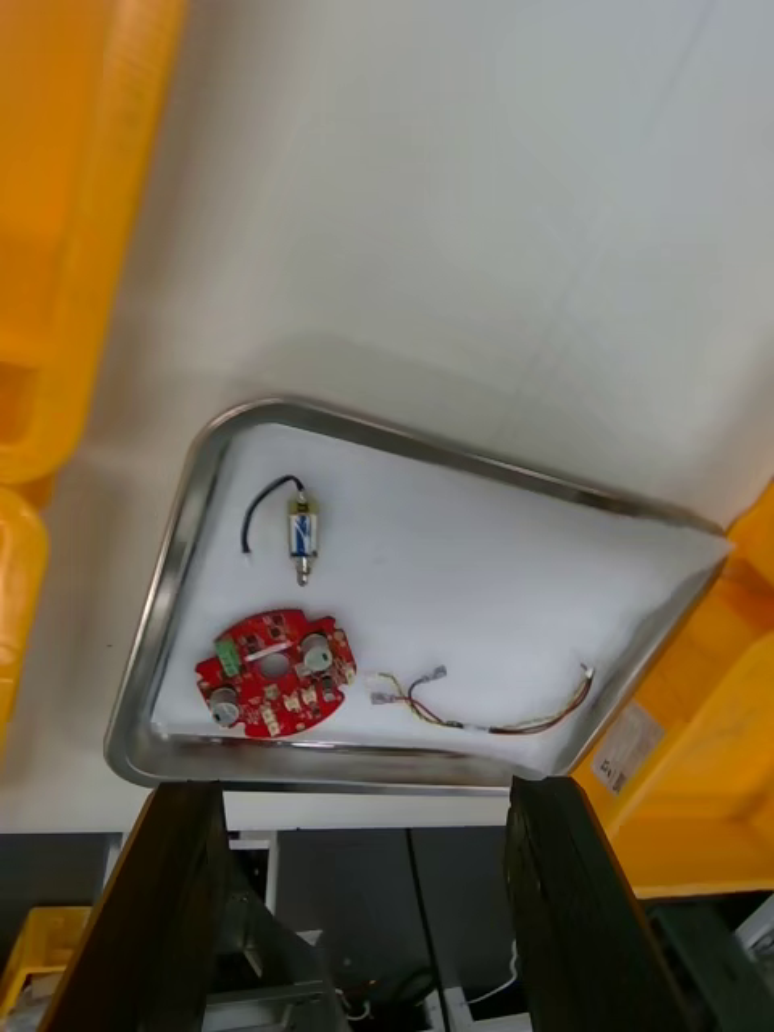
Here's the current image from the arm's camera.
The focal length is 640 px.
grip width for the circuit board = 8.9 centimeters
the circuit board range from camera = 38.2 centimeters
